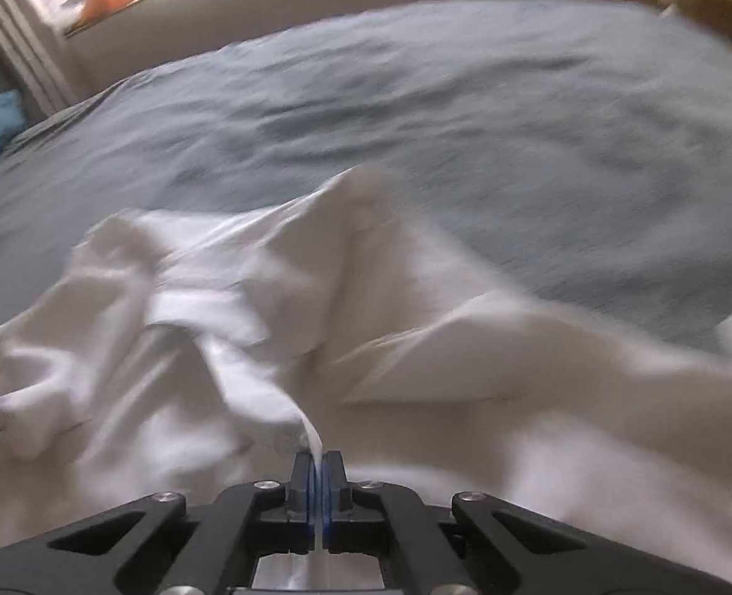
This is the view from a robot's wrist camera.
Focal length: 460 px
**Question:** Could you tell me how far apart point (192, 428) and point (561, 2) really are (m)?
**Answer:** 0.832

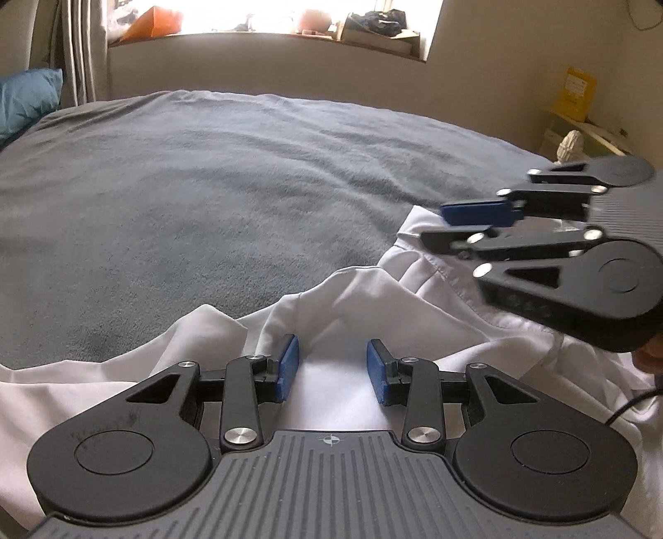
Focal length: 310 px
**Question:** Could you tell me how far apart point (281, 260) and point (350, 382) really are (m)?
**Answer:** 0.104

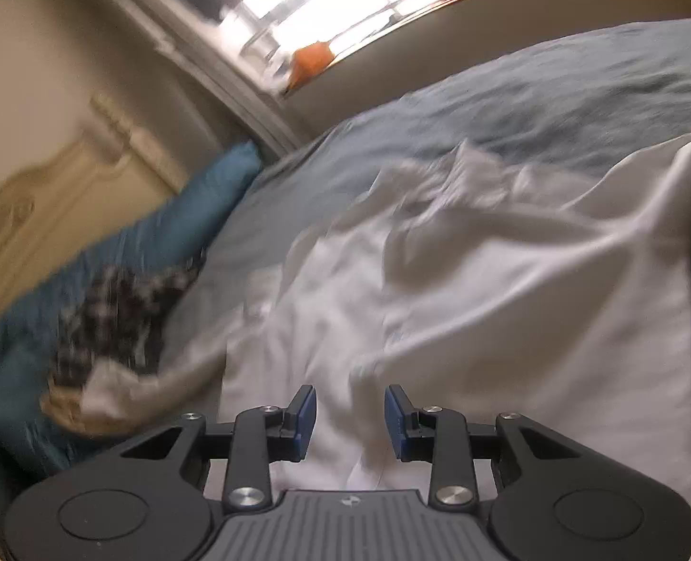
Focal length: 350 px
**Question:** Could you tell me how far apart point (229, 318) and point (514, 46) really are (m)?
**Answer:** 1.351

